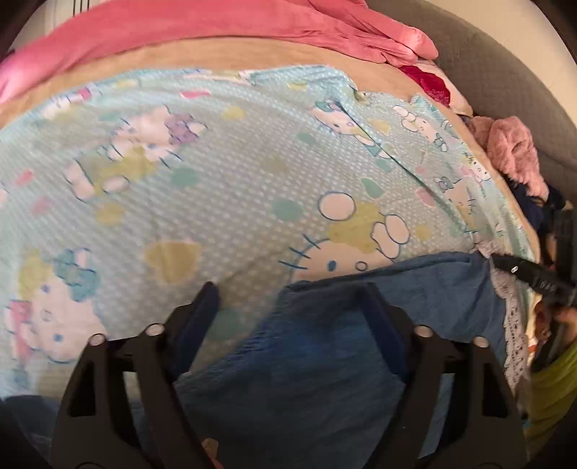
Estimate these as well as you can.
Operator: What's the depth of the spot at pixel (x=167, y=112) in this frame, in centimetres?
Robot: About 16.7 centimetres from the camera.
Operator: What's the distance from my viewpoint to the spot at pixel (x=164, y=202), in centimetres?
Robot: 13.1 centimetres, roughly.
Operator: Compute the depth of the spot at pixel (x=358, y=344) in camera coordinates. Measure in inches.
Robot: The spot at pixel (x=358, y=344) sits about 4.1 inches away.
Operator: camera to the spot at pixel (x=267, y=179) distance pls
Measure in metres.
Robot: Maybe 0.161 metres.
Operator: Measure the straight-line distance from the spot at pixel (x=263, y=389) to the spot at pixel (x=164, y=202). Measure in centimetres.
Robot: They're about 12.6 centimetres apart.
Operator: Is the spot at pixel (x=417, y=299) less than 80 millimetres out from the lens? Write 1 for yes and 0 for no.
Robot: 0
